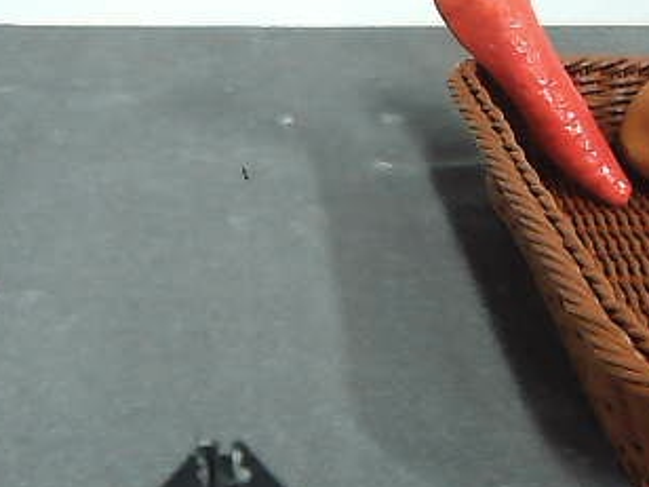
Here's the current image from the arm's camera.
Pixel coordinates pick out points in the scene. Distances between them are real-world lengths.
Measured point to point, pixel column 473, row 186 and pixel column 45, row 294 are 233 millimeters apart.
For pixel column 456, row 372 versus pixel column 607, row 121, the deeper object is pixel column 607, row 121.
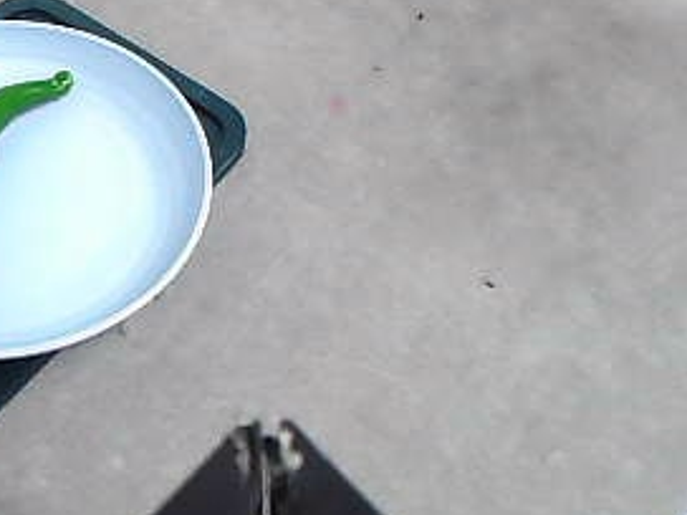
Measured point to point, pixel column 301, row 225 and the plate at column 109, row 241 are 97 millimeters apart.
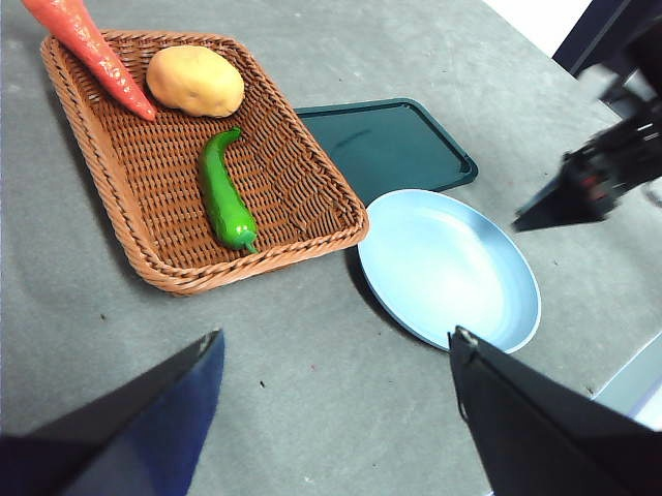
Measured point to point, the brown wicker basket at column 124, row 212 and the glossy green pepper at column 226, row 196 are 87 millimeters apart.
